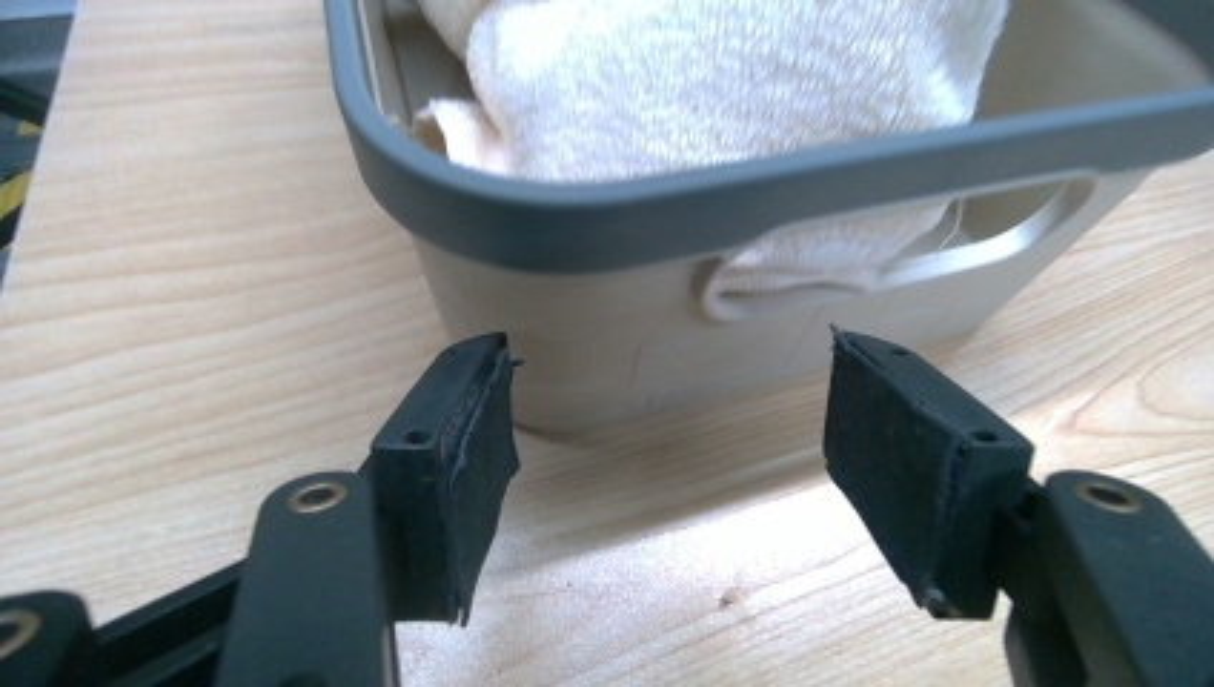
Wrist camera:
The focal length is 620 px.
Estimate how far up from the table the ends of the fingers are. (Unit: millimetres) 55
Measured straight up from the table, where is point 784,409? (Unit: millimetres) 0
